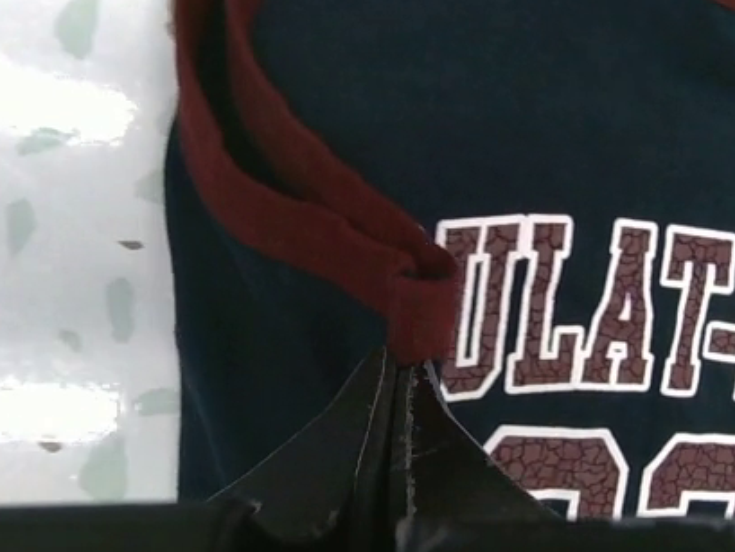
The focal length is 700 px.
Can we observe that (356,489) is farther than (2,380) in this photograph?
No

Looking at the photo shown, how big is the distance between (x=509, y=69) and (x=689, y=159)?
0.067 meters

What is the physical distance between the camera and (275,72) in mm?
195

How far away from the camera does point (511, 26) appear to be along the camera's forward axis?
202 mm

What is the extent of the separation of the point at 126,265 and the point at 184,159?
33 millimetres

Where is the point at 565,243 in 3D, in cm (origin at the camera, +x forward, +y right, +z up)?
(21.5, 6.2, 1.0)

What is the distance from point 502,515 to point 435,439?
0.97 inches

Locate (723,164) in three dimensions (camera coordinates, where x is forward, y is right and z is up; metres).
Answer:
(0.218, 0.117, 0.037)

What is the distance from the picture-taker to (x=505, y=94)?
0.672 feet

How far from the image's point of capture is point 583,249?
0.708 feet

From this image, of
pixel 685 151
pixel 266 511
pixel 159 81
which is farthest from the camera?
pixel 685 151

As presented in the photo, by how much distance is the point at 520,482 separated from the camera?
22.3 centimetres

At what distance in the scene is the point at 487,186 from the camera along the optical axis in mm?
208

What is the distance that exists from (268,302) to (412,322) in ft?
0.173

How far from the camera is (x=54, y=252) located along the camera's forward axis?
195 millimetres

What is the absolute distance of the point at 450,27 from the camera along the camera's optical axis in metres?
0.200

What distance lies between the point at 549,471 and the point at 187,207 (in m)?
0.138

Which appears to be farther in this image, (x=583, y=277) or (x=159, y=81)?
(x=583, y=277)

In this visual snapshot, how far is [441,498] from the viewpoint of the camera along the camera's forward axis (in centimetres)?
7.6

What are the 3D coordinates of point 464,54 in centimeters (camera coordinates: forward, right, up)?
(20.1, 2.9, 6.5)

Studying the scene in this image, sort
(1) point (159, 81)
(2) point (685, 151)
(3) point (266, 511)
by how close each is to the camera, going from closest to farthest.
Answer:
(3) point (266, 511) → (1) point (159, 81) → (2) point (685, 151)

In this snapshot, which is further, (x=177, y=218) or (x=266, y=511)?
(x=177, y=218)

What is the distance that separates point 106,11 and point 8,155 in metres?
0.045
